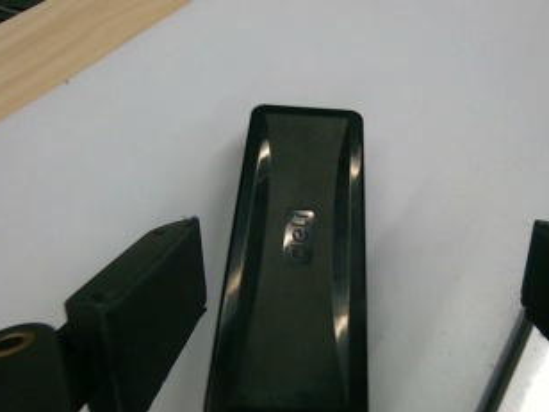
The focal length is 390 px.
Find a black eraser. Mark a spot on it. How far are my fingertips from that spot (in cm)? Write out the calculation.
Where the fingertips would meet: at (362, 239), depth ≈ 11.4 cm
Black eraser: at (296, 268), depth ≈ 13.5 cm
Ahead = object depth − fingertip depth = 13.5 − 11.4 = 2.1 cm
Right of the fingertips ≈ -2.1 cm
Down from the fingertips ≈ 1.1 cm
Distance = √(ahead² + right² + down²) = √(2.1² + (-2.1)² + 1.1²) = 3.2 cm
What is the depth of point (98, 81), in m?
0.205
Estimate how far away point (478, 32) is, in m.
0.247
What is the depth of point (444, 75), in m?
0.227
